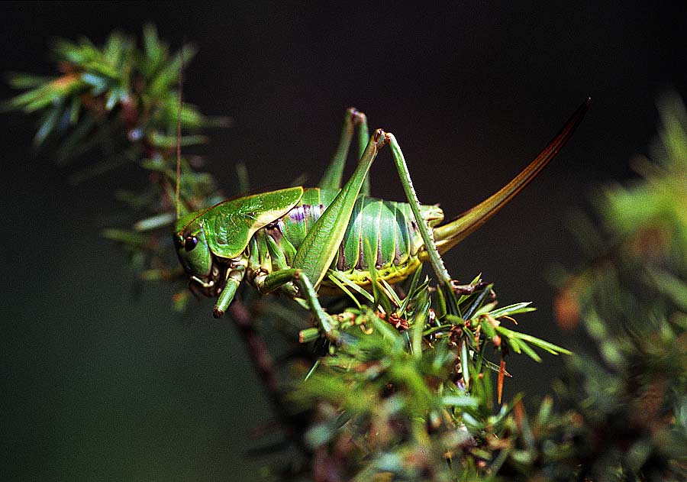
Operator: How long would the green bush cricket located at column 333, row 230 be if I held it up to a ruler? Report lengths in inches. Answer in JSON.
Robot: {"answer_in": 1.8}
